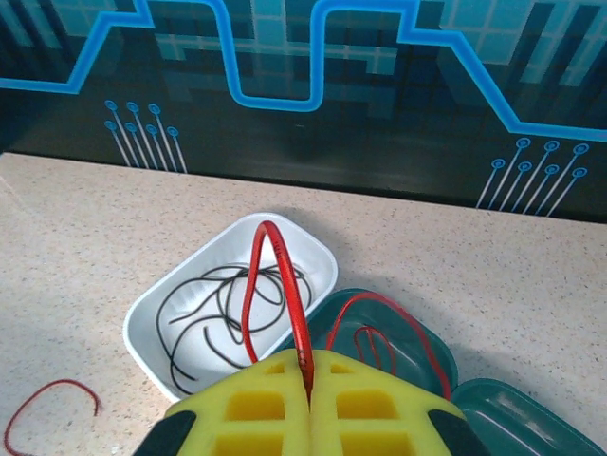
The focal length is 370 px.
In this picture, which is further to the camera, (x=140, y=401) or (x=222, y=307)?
(x=222, y=307)

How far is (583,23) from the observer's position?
1.261ft

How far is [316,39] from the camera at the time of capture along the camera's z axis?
0.446m

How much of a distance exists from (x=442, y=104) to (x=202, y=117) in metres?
0.344

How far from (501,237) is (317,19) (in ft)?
1.318

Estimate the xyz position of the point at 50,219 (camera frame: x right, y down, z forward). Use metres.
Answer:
(-0.411, -0.019, 0.595)

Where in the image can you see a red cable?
[289,285]

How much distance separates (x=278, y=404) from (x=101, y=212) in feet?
2.060

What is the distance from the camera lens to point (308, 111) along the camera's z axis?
0.523m

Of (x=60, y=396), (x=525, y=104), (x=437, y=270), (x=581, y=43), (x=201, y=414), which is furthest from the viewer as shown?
(x=437, y=270)

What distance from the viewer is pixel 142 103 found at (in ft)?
1.843

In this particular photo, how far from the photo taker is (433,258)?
536mm

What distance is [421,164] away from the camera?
1.835ft

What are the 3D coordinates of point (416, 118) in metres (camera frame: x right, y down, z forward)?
(0.152, -0.154, 0.502)

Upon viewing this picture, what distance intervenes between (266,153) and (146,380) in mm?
362

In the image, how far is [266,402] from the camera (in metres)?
0.073

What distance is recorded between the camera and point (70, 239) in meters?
0.570

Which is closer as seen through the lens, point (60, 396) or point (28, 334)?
point (60, 396)
